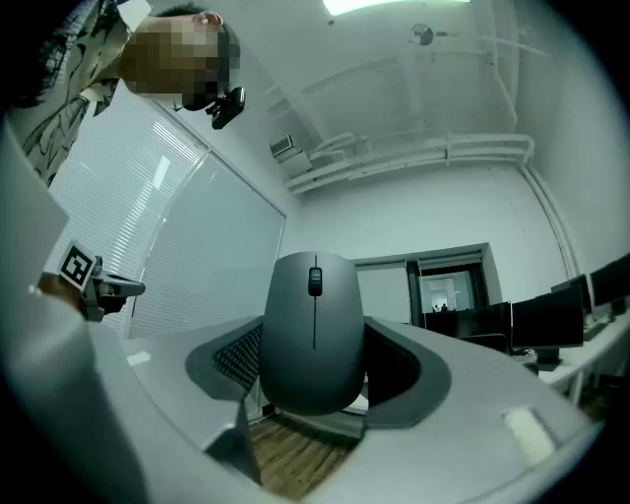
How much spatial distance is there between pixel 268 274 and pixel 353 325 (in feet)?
5.179

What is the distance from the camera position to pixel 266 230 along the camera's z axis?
5.274 ft

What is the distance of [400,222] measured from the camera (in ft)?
4.678

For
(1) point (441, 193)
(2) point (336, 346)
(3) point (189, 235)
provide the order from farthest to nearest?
1. (1) point (441, 193)
2. (3) point (189, 235)
3. (2) point (336, 346)

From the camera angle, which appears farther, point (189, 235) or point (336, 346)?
point (189, 235)

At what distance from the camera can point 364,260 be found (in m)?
1.507

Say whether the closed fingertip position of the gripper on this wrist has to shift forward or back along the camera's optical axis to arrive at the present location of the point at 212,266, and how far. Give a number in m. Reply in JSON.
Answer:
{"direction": "forward", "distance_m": 0.933}

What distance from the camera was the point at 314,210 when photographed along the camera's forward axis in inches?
83.20

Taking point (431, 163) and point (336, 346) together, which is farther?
point (431, 163)

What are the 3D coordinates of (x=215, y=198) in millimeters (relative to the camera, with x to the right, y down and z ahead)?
(-852, -429, 1093)

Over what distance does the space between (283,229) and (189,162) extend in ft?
3.991

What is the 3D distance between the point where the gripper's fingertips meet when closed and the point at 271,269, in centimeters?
158.8

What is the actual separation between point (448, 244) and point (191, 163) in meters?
2.305

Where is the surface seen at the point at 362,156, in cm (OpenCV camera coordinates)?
(51.9, -101.2, 143.0)

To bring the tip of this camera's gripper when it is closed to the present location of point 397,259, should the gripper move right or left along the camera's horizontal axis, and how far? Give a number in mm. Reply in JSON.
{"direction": "right", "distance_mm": 841}

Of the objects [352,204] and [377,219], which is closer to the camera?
[377,219]

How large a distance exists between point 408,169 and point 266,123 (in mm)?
2033

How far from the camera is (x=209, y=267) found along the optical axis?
3.334 ft

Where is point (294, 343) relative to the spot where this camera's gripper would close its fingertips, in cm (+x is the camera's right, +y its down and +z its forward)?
(-0.6, 0.7, -2.2)

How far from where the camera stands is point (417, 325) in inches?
45.23

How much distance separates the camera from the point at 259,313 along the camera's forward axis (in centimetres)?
138.3

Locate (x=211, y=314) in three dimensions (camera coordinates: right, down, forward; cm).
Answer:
(-81.1, 51.5, 96.7)

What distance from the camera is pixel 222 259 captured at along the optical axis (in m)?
1.130

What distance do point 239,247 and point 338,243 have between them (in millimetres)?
1041

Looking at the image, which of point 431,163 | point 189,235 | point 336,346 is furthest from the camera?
point 431,163

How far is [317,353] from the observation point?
0.081m

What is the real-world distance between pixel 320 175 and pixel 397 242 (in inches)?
50.79
